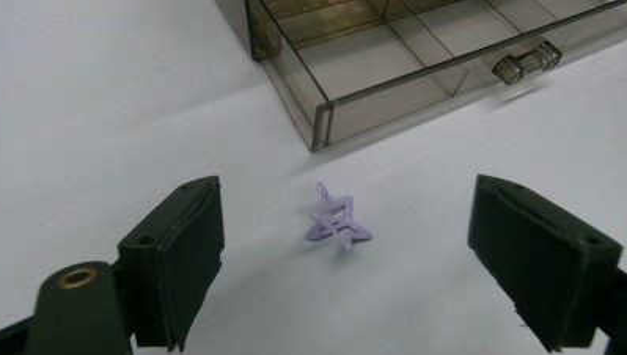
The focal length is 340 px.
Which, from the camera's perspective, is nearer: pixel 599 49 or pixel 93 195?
pixel 93 195

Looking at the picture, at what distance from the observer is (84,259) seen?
0.123 meters

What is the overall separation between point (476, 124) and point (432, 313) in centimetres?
9.5

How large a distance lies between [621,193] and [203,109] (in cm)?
19.1

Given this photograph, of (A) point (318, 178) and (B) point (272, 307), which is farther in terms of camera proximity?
(A) point (318, 178)

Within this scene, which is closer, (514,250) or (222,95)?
(514,250)

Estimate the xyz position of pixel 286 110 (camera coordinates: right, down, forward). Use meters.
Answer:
(-0.013, -0.032, 0.163)

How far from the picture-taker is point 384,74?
0.180 m

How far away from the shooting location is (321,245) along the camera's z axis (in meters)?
0.131

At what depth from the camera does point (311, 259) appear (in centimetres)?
12.8

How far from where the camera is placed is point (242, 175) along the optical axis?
144 mm

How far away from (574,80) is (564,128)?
3.8cm

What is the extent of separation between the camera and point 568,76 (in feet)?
0.614

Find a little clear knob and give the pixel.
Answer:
(525, 62)

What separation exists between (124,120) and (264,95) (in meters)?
0.066

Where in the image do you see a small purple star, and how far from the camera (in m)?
(337, 220), 0.136 m

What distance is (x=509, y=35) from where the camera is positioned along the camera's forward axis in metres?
0.201

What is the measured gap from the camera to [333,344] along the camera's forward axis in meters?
0.113

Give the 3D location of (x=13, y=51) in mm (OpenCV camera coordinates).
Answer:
(-157, -66, 175)
